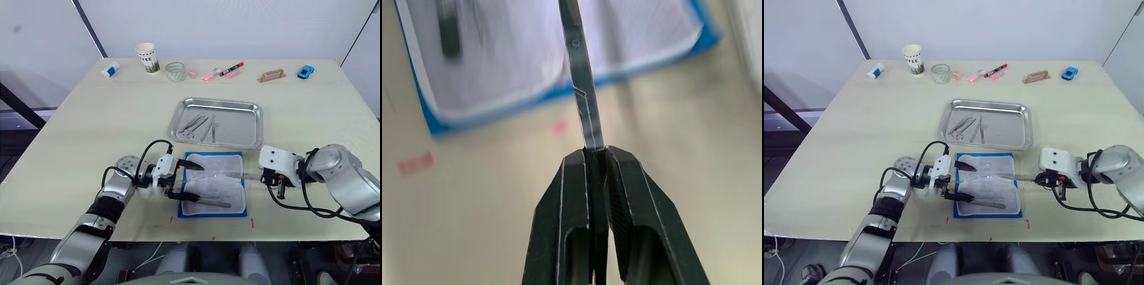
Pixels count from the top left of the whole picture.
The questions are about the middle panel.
Seen from the camera, pixel x=728, y=37 lies at a depth of 15.7 centimetres.
Seen from the camera, pixel x=556, y=79 lies at a depth of 14.8 centimetres.
Seen from the camera, the thin flat metal instrument @ x=582, y=88 lies at a depth of 9.7 centimetres.
Seen from the camera, pixel x=610, y=91 lies at a depth of 15.1 centimetres.
Seen from the camera, pixel x=427, y=29 lies at a depth of 14.5 centimetres.
Seen from the camera, pixel x=404, y=111 lies at a depth of 14.6 centimetres.
